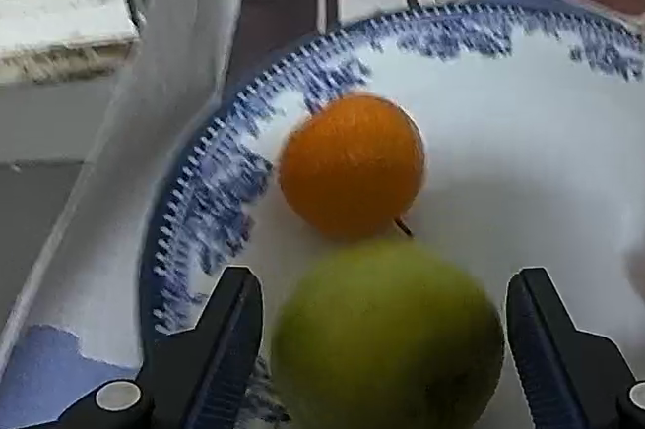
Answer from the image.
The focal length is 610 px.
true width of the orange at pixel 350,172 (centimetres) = 4
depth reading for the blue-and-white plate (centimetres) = 20
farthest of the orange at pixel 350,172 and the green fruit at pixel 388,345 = orange
